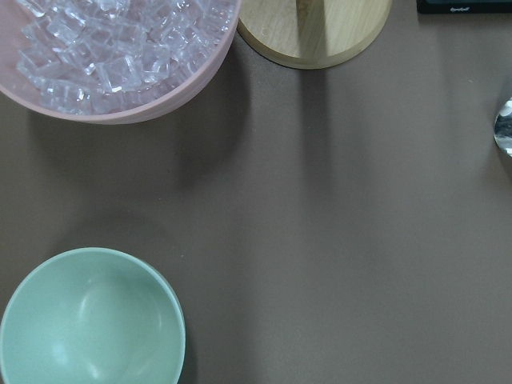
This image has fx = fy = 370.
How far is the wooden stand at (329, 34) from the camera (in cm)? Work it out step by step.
True size ≈ 12.4 cm
Opposite edges: (240, 34), (378, 34)
Apparent size = 378 − 240 = 138 px
Depth = focal length × true size / apparent size = 370 × 12.4 / 138 = 33.2 cm
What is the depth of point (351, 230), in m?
0.32
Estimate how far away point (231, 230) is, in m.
0.33
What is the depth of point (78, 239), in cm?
33.1
